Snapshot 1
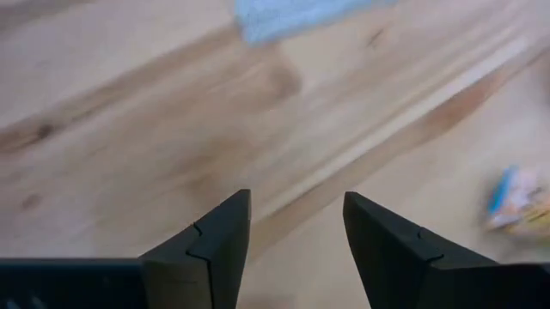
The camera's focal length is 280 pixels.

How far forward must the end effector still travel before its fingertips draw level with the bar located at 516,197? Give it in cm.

About 5.9cm

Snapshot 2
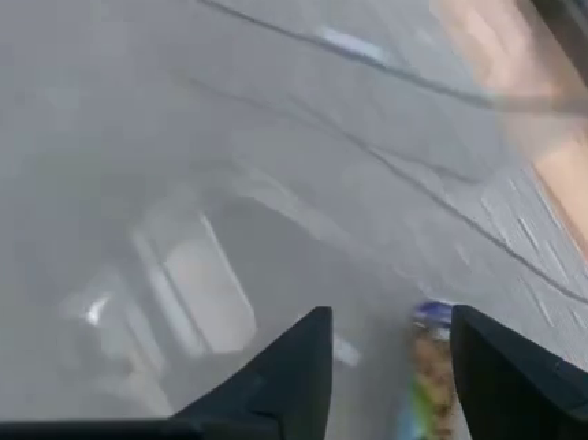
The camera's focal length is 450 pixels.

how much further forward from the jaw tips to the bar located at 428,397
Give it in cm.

About 9.8cm

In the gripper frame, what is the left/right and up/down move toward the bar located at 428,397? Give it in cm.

Right 3.1cm; down 10.2cm

